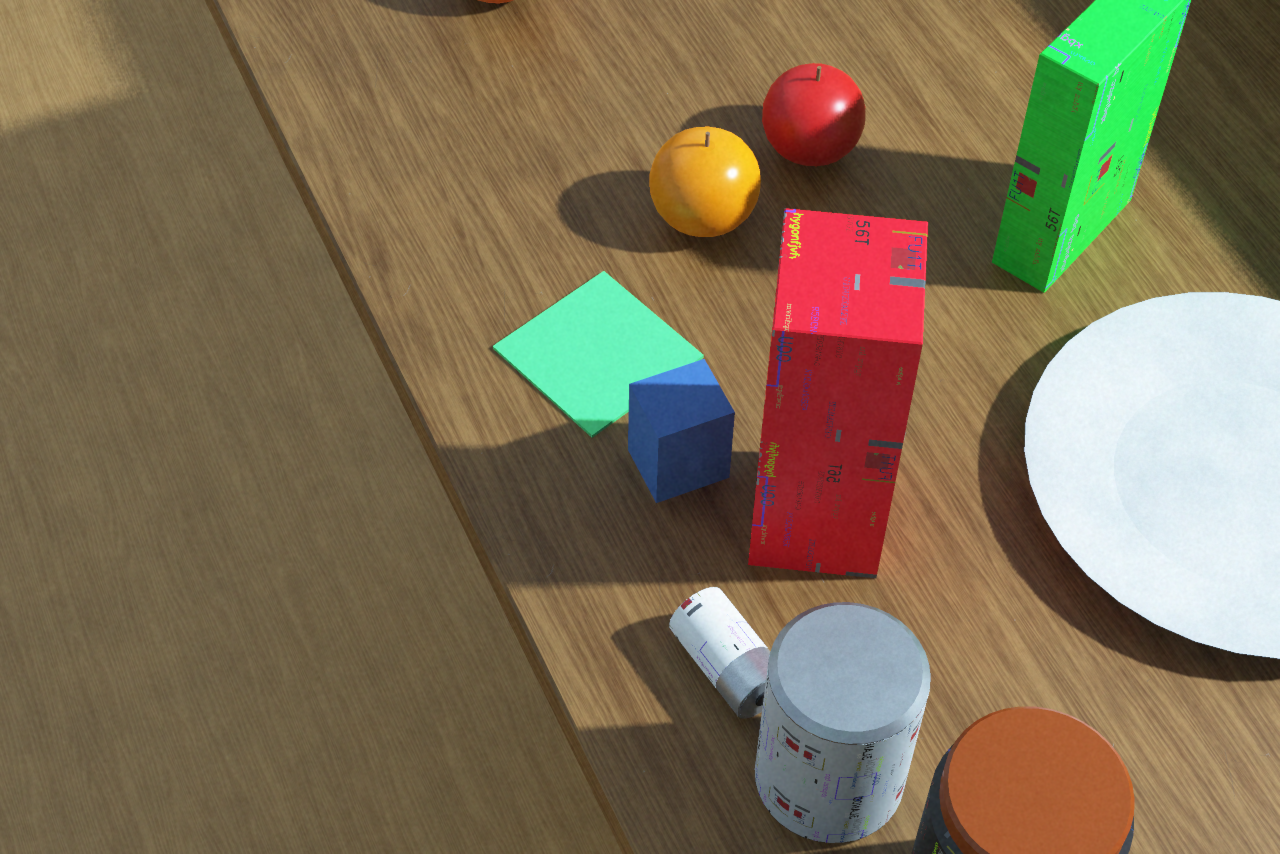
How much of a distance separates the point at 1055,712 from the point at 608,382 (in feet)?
1.210

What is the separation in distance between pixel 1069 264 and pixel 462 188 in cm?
36.9

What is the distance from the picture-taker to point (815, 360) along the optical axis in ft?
3.106

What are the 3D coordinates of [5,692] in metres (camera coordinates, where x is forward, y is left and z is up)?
(1.719, 0.533, -0.223)

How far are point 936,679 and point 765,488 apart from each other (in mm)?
134

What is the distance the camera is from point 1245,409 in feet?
3.785

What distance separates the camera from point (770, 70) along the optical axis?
4.324ft

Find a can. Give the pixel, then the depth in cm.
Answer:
(840,721), 91.2 cm

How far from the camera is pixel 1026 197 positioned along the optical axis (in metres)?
1.165

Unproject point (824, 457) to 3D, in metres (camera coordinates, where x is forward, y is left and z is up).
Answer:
(1.006, -0.091, -0.015)

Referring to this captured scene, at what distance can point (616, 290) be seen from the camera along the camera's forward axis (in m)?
1.202

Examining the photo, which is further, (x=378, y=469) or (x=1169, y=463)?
(x=378, y=469)

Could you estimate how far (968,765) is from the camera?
2.861 ft

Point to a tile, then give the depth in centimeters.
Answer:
(594,351), 117.4 centimeters

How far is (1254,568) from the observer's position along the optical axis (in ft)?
3.576

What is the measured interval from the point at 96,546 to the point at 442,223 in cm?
71.4

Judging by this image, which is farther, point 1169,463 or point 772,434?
point 1169,463

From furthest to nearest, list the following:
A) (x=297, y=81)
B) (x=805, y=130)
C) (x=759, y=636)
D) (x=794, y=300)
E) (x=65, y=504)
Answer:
1. (x=65, y=504)
2. (x=297, y=81)
3. (x=805, y=130)
4. (x=759, y=636)
5. (x=794, y=300)

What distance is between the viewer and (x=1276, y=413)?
1.152 meters
